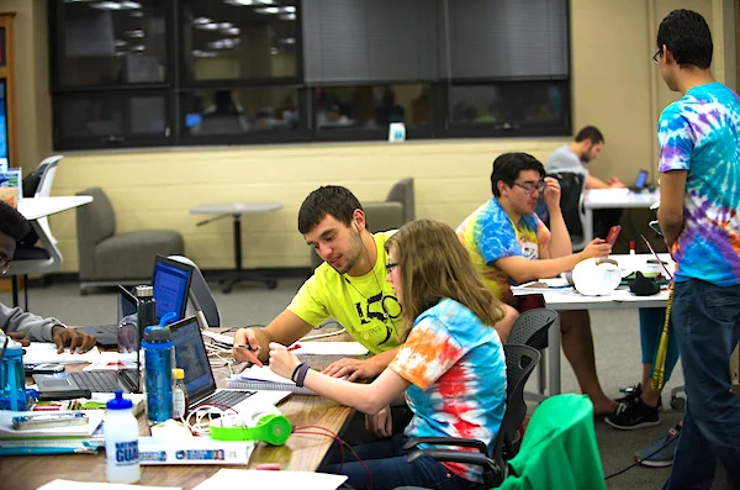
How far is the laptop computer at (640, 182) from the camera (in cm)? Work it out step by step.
Opposite edges: (647, 170), (634, 192)
Real size: about 19.8 cm
Size in the image = sqrt((647 - 634)^2 + (192 - 170)^2) = 26 px
Focal length: about 1090 px
Depth = focal length * real size / size in the image = 1090 * 19.8 / 26 = 830.1 cm
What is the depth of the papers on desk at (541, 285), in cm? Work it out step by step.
Opposite edges: (512, 292), (567, 281)
Real size: about 23.1 cm
Size in the image = sqrt((567 - 512)^2 + (292 - 281)^2) = 56 px
Depth = focal length * real size / size in the image = 1090 * 23.1 / 56 = 449.6 cm
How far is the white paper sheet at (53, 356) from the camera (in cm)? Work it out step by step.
Opposite edges: (24, 353), (100, 353)
Real size: about 23.5 cm
Size in the image = 100 - 24 = 76 px
Depth = focal length * real size / size in the image = 1090 * 23.5 / 76 = 337.0 cm
